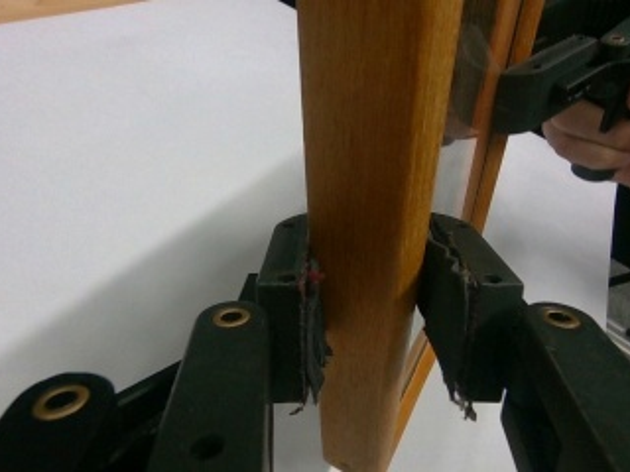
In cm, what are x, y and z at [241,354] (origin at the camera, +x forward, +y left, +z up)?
(6.3, 1.1, -1.7)

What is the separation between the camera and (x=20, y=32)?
1.133 ft

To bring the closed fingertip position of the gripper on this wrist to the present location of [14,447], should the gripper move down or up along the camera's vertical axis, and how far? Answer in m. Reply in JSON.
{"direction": "down", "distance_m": 0.017}

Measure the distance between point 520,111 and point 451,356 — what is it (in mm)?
111

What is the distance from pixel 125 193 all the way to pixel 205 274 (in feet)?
0.24

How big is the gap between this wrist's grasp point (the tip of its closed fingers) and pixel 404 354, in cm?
2.7

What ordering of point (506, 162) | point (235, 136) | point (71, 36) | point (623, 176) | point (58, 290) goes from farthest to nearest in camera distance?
point (506, 162) > point (71, 36) > point (235, 136) > point (623, 176) > point (58, 290)

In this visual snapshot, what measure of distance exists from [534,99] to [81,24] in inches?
15.30

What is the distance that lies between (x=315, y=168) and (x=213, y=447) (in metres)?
0.05

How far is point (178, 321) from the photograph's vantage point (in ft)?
0.68

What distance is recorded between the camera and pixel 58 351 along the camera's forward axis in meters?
0.18

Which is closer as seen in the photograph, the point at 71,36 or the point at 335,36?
the point at 335,36

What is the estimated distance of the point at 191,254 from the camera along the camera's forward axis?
0.779 feet

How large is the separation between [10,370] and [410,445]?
172 mm

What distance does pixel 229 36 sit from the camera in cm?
43.7

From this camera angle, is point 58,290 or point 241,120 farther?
point 241,120

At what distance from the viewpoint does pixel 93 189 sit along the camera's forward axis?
25.2 centimetres

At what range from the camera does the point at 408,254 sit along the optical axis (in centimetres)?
7.8

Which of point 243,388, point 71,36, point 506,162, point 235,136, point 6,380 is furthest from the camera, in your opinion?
point 506,162

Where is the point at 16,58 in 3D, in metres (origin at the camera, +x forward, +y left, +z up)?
(0.321, 0.220, 0.131)

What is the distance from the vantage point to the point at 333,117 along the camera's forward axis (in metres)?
0.07

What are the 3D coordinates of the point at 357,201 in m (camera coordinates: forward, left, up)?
(0.074, -0.007, 0.006)

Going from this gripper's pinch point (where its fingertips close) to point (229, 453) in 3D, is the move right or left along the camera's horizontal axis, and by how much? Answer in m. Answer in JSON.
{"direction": "left", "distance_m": 0.023}

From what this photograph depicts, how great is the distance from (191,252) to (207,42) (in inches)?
10.54

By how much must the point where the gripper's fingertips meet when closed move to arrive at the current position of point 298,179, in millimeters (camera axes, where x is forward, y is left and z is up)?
(193, 26, 48)

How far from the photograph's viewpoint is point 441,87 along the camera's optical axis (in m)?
0.07
